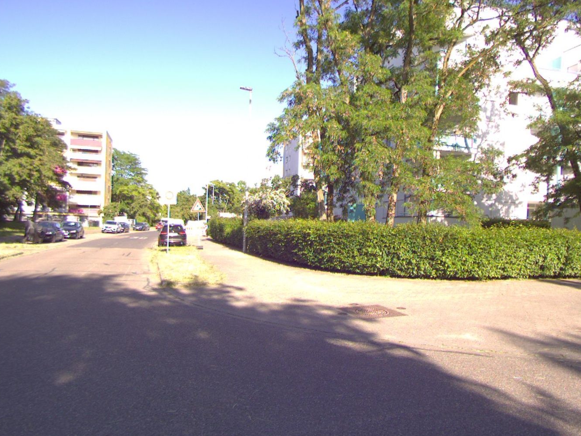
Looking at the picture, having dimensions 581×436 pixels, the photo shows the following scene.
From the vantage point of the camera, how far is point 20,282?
10.2 meters

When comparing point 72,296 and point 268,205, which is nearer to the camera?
point 72,296

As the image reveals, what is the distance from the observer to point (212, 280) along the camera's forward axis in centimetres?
1163

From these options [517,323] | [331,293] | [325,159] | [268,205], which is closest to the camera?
[517,323]

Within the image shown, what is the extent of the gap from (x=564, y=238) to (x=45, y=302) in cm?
1413

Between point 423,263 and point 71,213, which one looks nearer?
point 423,263

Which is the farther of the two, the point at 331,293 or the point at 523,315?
the point at 331,293

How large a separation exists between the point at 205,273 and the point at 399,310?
616 centimetres

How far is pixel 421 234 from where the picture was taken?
12.4 metres

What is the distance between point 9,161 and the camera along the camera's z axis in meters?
36.9

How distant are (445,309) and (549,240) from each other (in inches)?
272

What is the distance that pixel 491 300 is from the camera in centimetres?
946

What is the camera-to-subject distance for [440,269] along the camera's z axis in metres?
12.5

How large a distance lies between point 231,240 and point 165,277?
55.1 ft

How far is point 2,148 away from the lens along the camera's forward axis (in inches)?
1522

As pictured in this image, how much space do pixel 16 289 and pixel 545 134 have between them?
23.0 metres

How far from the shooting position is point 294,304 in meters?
8.62

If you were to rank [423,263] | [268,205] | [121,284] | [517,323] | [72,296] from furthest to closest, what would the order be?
[268,205] → [423,263] → [121,284] → [72,296] → [517,323]

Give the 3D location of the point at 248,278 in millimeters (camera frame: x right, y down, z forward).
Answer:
(-1186, 1634, 11919)

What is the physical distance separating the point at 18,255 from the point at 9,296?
10789mm

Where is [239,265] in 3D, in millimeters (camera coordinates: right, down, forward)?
(-1811, 1624, 15204)

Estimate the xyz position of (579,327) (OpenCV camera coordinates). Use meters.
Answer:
(4.85, 1.77, 7.23)

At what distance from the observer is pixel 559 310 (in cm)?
850
